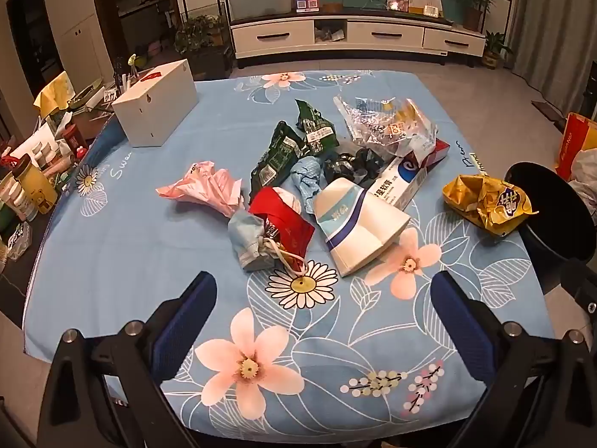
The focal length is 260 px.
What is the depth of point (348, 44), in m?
1.710
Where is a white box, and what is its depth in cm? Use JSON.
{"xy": [151, 109], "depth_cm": 40.6}
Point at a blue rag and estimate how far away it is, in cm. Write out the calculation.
Pixel: (305, 173)
Opposite edges: (298, 189), (323, 178)
Size in pixels = sqrt((323 - 298)**2 + (189 - 178)**2) = 27 px
Actual size ~ 3.5 cm
Depth = focal length * actual size / size in pixels = 260 * 3.5 / 27 = 33.7 cm
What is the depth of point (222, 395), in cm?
18.9
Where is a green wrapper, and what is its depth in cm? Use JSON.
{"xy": [286, 148], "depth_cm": 37.8}
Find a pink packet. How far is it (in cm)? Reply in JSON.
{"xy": [201, 184], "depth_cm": 29.5}
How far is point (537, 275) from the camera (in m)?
0.280
